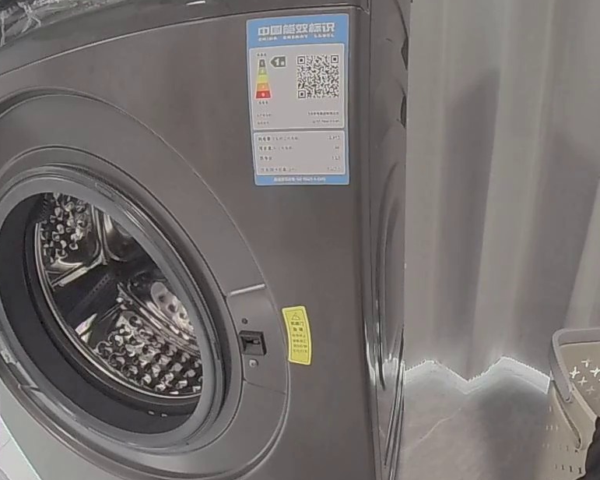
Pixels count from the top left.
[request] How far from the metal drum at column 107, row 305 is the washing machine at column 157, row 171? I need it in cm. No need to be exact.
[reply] 49 cm
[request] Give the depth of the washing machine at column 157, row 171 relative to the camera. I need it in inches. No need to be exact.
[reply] 13 in
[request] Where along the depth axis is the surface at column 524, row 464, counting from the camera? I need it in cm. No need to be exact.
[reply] 64 cm
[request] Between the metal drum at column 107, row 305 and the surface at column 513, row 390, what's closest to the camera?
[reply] the metal drum at column 107, row 305
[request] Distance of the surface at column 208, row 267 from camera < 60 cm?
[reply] yes
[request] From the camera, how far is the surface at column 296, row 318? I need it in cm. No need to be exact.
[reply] 32 cm
